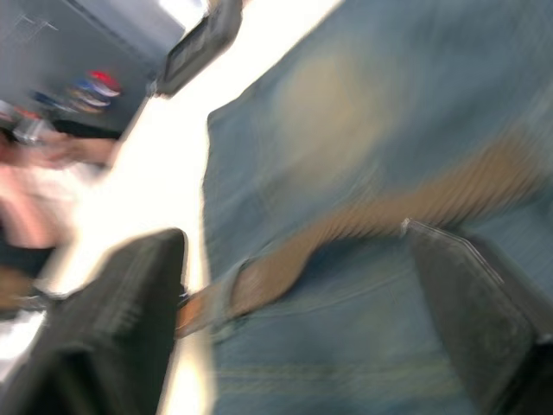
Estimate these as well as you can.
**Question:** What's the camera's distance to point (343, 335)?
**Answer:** Around 14.9 centimeters.

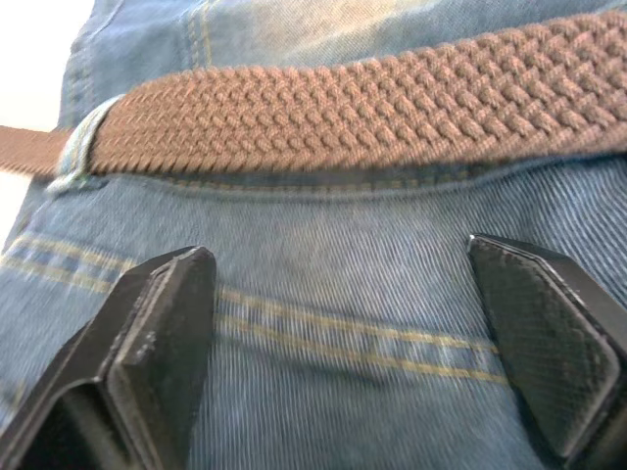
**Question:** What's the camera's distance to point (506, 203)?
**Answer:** Around 9.4 centimeters.

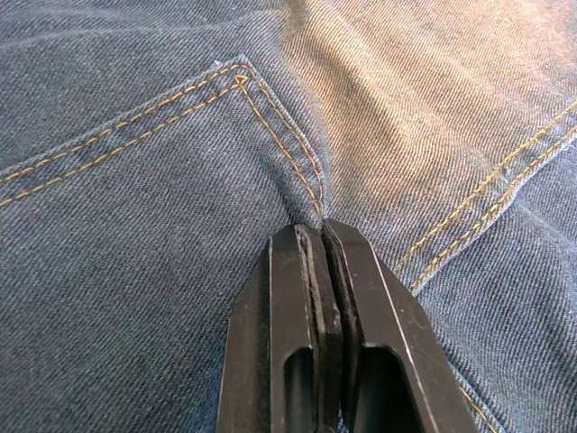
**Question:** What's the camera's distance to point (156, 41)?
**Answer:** Around 10.4 centimeters.

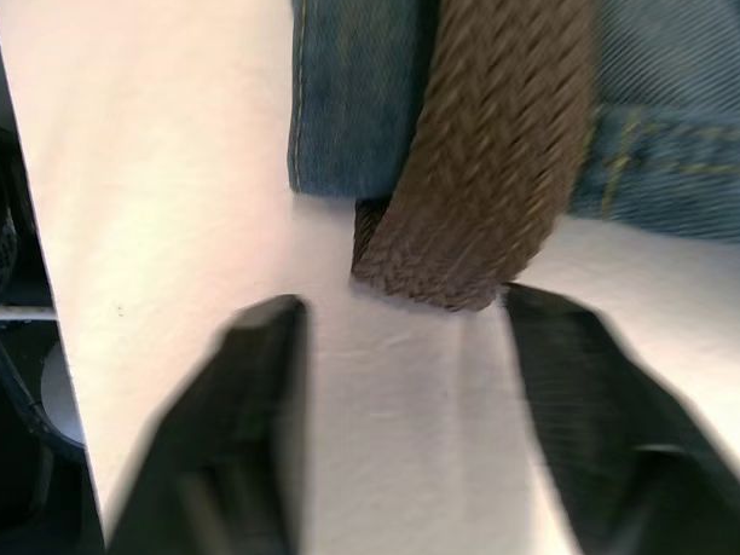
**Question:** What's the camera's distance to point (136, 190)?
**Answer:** Around 14.7 centimeters.

